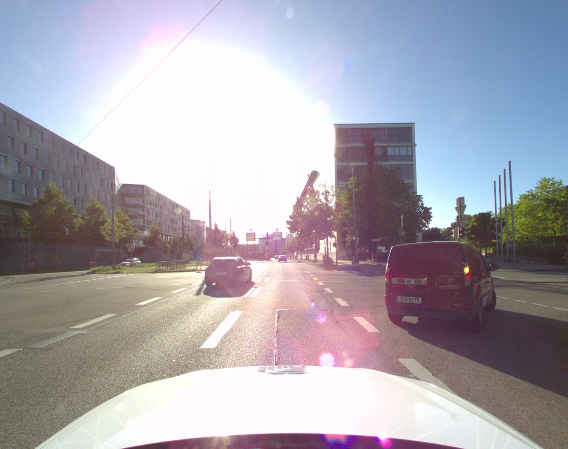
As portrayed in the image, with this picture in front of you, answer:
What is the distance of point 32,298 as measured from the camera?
10.8m

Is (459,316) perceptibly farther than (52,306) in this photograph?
No

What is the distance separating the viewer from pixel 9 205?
53.0 m

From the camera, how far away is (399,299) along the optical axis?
5.92 m

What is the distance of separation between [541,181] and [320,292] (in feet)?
201

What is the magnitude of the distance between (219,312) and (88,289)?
937 cm

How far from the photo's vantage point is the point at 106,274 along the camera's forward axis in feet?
89.5

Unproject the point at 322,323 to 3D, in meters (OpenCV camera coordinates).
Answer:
(0.87, 2.20, 6.53)

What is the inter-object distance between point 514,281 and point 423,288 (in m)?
13.5

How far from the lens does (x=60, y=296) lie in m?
11.2

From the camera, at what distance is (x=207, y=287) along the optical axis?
13.6 meters

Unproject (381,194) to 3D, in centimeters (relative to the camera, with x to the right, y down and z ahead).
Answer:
(1506, -442, 4754)

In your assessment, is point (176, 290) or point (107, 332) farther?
point (176, 290)

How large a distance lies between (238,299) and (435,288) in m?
6.36

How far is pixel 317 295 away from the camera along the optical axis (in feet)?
35.8

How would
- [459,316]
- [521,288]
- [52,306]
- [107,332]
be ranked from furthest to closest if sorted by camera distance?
[521,288], [52,306], [107,332], [459,316]

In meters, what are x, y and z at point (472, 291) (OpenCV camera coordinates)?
(3.32, 1.18, 5.28)

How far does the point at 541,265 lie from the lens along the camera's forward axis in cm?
2422

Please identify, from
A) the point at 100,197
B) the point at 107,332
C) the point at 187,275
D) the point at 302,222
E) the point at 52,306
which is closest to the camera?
the point at 107,332

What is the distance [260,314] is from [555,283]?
14.5m

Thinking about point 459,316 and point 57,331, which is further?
point 57,331

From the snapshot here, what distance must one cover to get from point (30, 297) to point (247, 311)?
930cm

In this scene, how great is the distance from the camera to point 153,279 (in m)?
19.2
